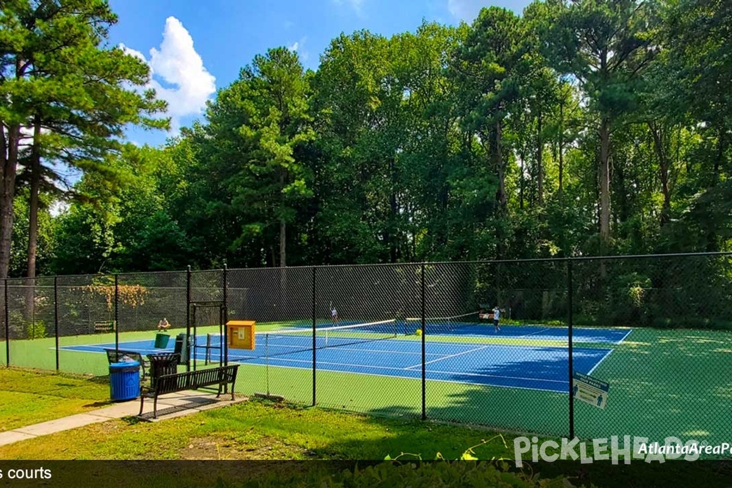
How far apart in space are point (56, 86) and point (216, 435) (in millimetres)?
18100

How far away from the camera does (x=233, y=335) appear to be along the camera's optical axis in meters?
10.3

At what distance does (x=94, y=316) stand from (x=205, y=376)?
17.7m

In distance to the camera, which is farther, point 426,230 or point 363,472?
point 426,230

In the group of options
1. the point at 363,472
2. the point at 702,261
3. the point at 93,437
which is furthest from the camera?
the point at 702,261

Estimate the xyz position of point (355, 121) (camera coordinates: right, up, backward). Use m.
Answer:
(-0.82, 10.01, -41.44)

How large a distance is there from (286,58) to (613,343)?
30280mm

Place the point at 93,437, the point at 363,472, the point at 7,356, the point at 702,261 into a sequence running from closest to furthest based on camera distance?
the point at 363,472 < the point at 93,437 < the point at 7,356 < the point at 702,261

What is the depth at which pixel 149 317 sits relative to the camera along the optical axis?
25.5 meters

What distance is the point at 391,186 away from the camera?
3909cm

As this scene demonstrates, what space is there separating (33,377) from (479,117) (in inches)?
1140

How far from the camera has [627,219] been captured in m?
37.0

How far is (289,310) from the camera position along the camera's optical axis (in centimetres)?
2405

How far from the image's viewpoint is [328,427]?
764cm

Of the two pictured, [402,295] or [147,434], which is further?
[402,295]

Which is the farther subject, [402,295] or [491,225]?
[491,225]

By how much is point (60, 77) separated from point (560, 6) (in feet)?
94.8

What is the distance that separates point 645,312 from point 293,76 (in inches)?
1106

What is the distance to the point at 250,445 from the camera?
22.3 feet

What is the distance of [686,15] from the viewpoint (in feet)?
67.9

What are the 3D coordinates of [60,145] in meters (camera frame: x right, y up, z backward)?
(-12.89, 4.16, -21.50)

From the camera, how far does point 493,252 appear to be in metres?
33.2

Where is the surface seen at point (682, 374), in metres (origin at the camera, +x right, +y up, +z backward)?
(7.83, -3.22, -12.58)
